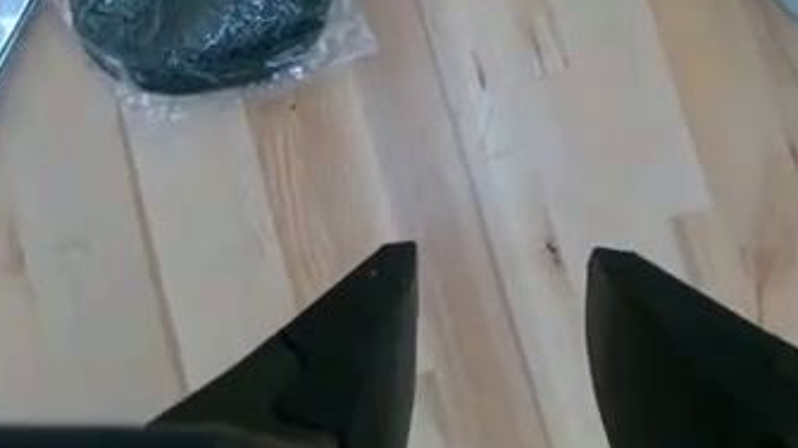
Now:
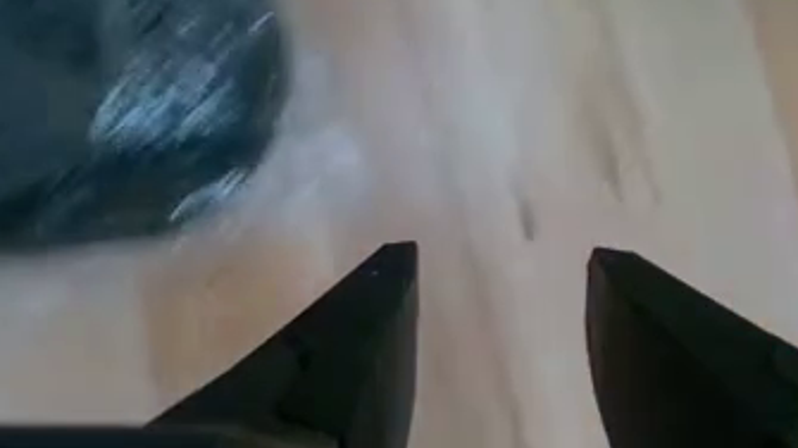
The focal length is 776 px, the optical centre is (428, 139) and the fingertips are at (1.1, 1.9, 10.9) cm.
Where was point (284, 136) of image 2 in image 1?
[331, 25]
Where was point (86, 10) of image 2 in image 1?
out of view
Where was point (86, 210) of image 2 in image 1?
[221, 67]
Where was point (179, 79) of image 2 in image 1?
out of view
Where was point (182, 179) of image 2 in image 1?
[272, 49]
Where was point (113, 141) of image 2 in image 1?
[234, 28]
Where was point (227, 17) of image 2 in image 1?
out of view
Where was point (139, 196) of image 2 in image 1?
[249, 60]
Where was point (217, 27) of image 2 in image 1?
out of view
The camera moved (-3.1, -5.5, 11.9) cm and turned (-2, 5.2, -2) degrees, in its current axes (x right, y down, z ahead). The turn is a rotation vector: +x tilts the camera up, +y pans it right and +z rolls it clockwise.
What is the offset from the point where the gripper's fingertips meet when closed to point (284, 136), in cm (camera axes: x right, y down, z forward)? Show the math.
Same point in image 1: (331, 25)
Lens distortion: small
Corrected for the turn = (331, 25) rotated by (2, -5.2, 2) degrees = (262, -9)
Parallax in y = -9 - 136 = -145 px
Pixels from centre = -9 - 139 = -148 px
Depth = (focal length * move down - pixels from centre * move ahead) / parallax = (776 * (-5.5) - (-148) * 11.9) / (-145) = (-4268 - (-1761.2)) / (-145) = -2506.8 / (-145) = 17.3 cm
Right of the camera = (x - centre x) * depth / focal length = (284 - 428) * 17.3 / 776 = -3.2 cm
Down from the camera = (y - centre y) * depth / focal length = (136 - 139) * 17.3 / 776 = -0.1 cm
Offset = (right, down, depth) - fingertips = (-3.2, -0.1, 17.3) - (1.1, 1.9, 10.9) = (-4.3, -2.0, 6.4) cm
Between the fingers? no
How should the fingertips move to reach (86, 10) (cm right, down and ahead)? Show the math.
Same point in image 1: out of view, so can't triangulate
Depth by eye: about 16.3 cm
Right of the camera = (x - centre x) * depth / focal length = (86 - 428) * 16.3 / 776 = -7.2 cm
Down from the camera = (y - centre y) * depth / focal length = (10 - 139) * 16.3 / 776 = -2.7 cm
Offset = (right, down, depth) - fingertips = (-7.2, -2.7, 16.3) - (1.1, 1.9, 10.9) = (-8.3, -4.6, 5.4) cm
Between the fingers? no
